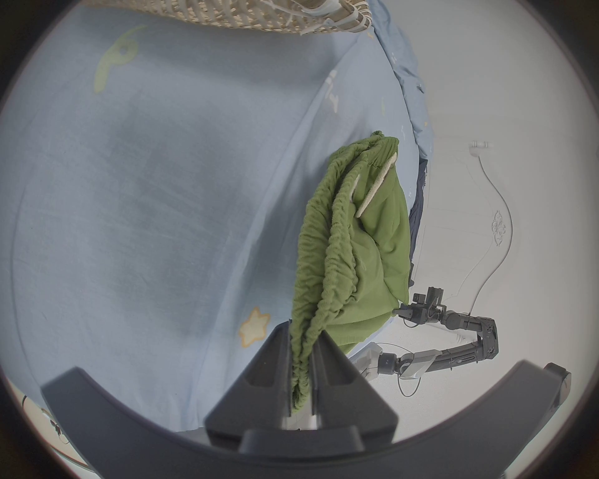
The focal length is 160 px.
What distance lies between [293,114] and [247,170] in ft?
0.22

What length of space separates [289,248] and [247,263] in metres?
0.04

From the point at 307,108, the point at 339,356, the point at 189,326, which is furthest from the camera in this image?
the point at 307,108

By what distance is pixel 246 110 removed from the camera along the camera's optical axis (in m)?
0.09

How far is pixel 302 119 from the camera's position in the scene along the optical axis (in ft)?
0.39

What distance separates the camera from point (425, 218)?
3.054 feet

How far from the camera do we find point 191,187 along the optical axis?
7.7cm

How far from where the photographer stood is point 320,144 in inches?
5.61

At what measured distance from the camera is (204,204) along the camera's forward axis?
8.4 centimetres

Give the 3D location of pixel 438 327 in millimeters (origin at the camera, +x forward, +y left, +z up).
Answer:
(677, -803, -506)

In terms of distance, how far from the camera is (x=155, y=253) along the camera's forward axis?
0.07 m

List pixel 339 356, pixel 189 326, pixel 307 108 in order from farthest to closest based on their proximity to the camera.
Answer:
1. pixel 307 108
2. pixel 189 326
3. pixel 339 356

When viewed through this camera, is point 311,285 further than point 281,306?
No

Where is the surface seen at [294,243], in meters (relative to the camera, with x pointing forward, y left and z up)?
(0.142, 0.004, -0.003)

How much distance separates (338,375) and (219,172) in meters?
0.12

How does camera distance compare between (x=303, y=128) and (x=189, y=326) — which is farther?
(x=303, y=128)

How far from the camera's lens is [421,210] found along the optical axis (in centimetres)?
83.4

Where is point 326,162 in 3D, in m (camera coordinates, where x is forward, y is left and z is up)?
(0.154, -0.028, 0.079)

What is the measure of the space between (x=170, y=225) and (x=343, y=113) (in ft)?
0.68

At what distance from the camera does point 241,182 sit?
0.10 meters

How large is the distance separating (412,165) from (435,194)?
25.52 inches

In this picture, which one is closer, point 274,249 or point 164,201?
point 164,201
